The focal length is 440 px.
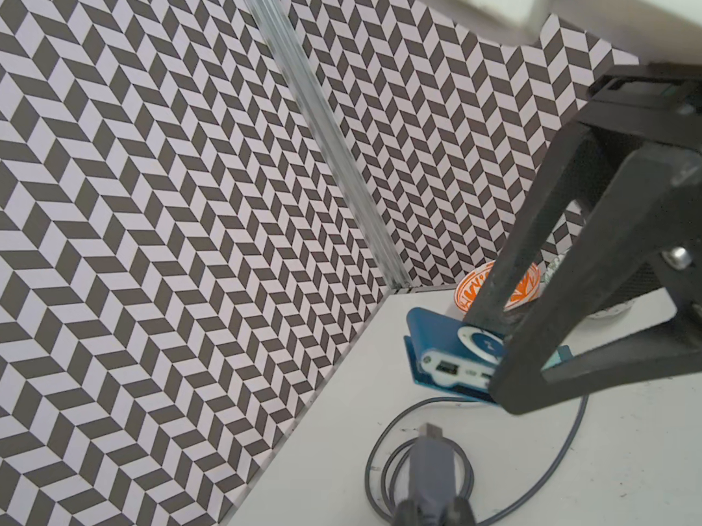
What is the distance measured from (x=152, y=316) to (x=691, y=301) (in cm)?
52.0

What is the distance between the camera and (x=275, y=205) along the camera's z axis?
2.155 ft

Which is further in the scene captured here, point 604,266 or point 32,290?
point 32,290

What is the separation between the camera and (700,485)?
30.1cm

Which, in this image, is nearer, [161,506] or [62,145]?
[62,145]

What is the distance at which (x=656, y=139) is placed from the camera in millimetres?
102

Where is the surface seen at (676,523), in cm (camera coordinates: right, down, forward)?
(24.1, 18.1, 29.2)

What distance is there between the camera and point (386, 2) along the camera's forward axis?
560 millimetres

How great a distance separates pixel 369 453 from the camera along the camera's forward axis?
1.656 ft

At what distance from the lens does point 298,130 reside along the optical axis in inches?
27.55

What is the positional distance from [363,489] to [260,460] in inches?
7.45

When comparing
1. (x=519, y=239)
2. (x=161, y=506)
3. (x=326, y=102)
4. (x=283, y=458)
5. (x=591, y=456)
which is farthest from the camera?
(x=326, y=102)

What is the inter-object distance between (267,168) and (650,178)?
23.38 inches

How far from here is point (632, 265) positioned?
105 millimetres

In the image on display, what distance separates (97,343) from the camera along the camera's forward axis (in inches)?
19.09

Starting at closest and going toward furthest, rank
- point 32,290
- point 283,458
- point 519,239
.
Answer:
point 519,239 < point 32,290 < point 283,458

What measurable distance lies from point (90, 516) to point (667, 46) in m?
0.569

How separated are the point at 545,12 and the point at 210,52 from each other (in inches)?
23.11

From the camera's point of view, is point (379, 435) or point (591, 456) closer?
point (591, 456)

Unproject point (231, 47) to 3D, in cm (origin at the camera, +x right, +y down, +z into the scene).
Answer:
(-15.4, -27.4, 62.2)

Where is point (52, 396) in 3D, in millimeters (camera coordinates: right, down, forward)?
(-276, 119, 456)

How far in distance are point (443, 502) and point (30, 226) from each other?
1.593 feet

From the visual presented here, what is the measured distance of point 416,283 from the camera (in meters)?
0.812
